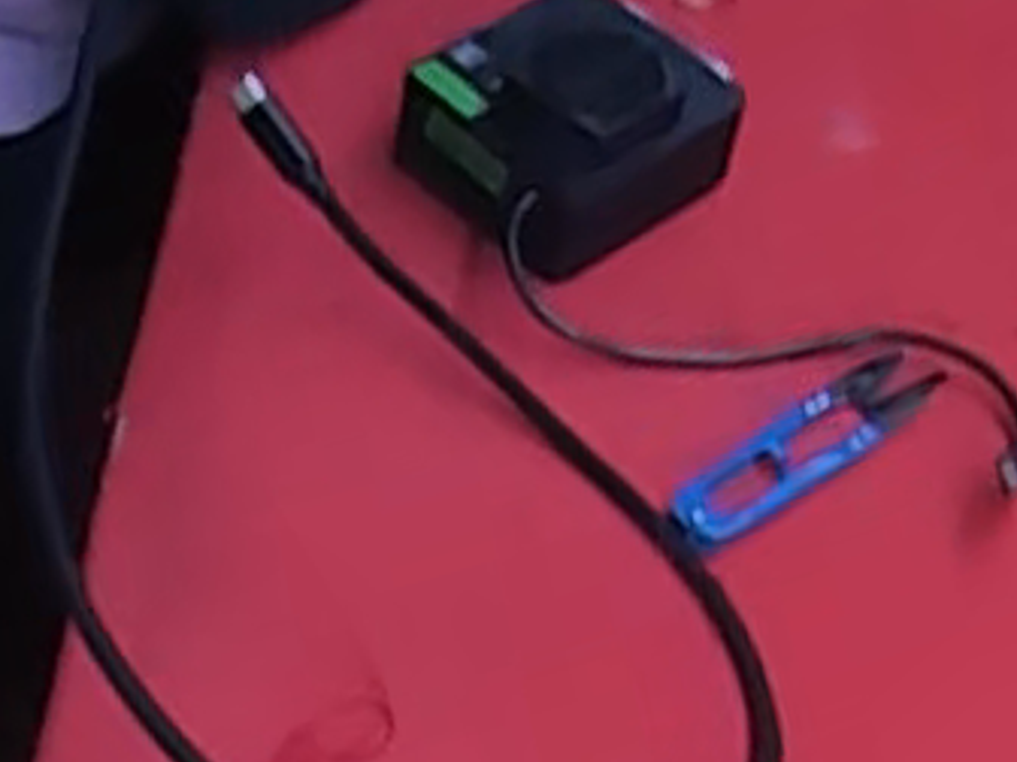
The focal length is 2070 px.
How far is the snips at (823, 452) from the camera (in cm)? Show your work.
Endpoints: (687, 539), (941, 370)
Actual size: about 8.3 cm
Apparent size = sqrt((941 - 687)^2 + (539 - 370)^2) = 305 px
Distance from the camera = focal length * actual size / apparent size = 2070 * 8.3 / 305 = 56.3 cm
